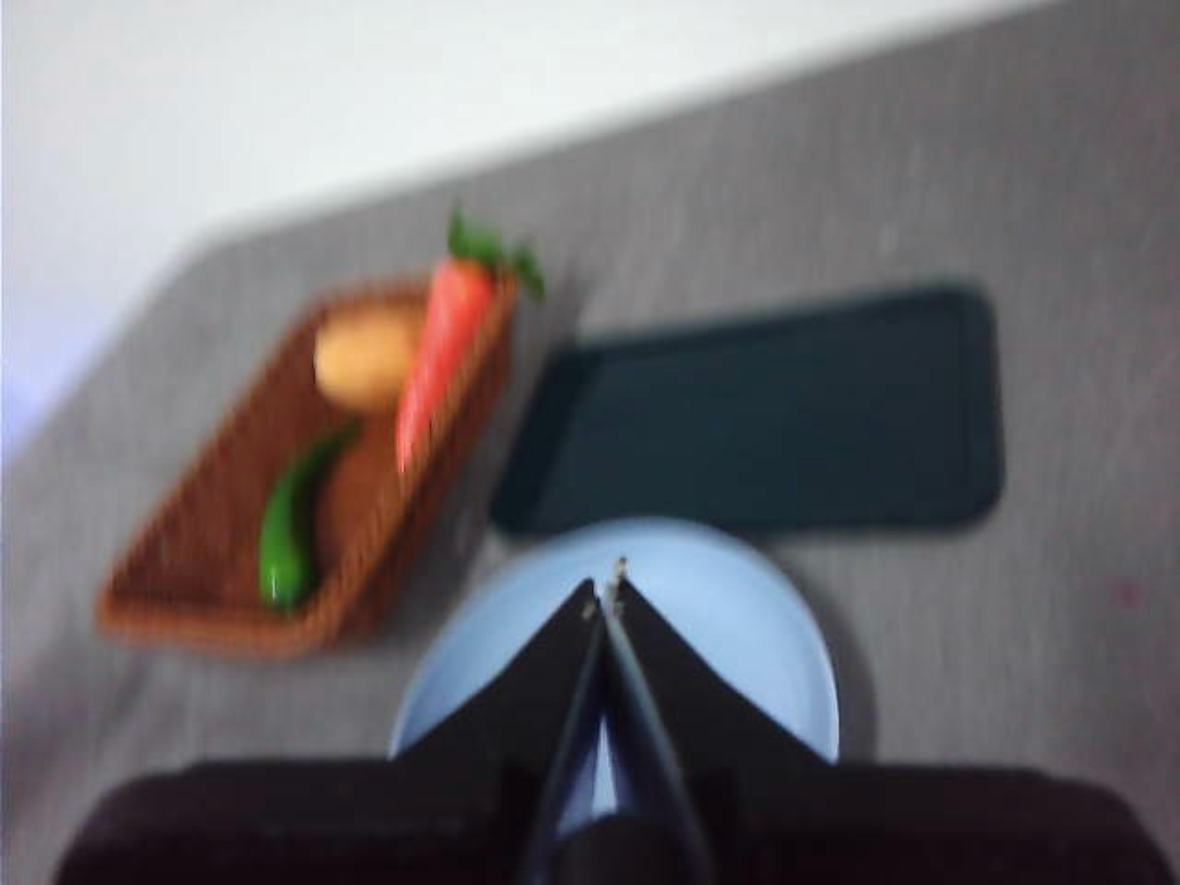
**Question:** longest dimension the dark rectangular tray at pixel (x=775, y=415)
A rough figure will do. Don't use digits.
**Answer:** twenty-seven centimetres

**Question:** distance camera the dark rectangular tray at pixel (x=775, y=415)
A rough figure will do. Don't use digits.
**Answer:** forty-four centimetres

